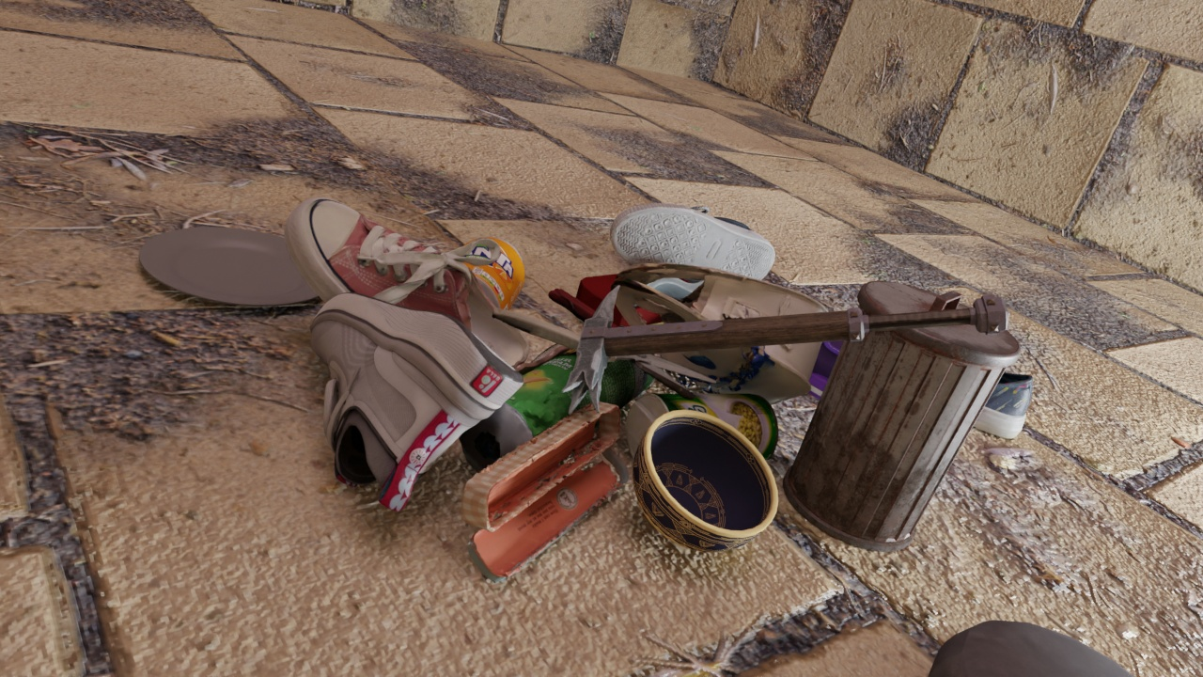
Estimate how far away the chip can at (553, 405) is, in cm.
73.2
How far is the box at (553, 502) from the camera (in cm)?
62.5
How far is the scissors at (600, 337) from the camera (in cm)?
75.0
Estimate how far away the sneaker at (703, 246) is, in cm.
109.0
